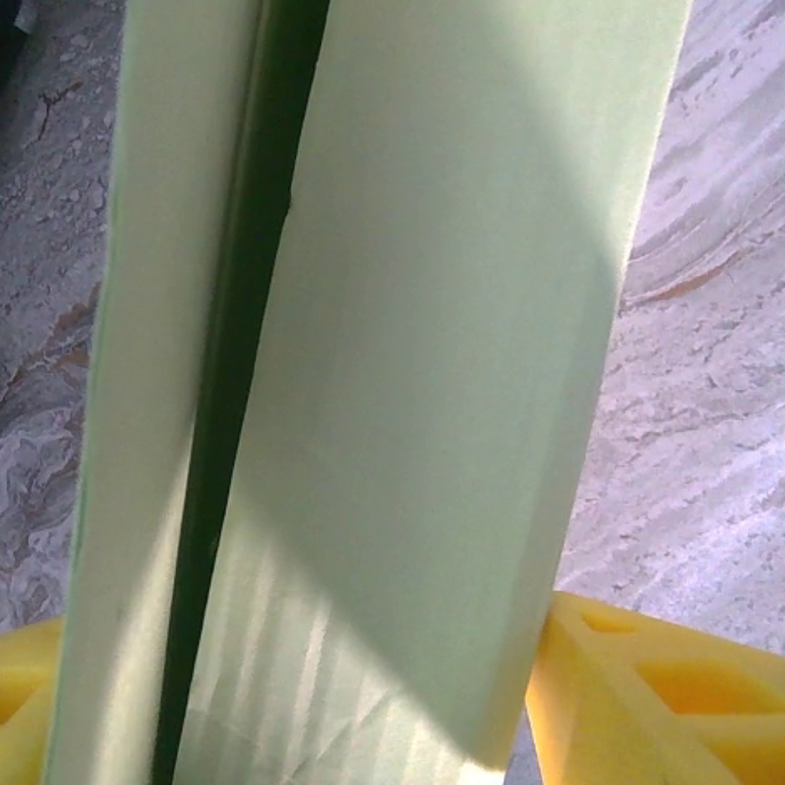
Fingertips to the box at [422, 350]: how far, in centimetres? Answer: About 4.6cm.
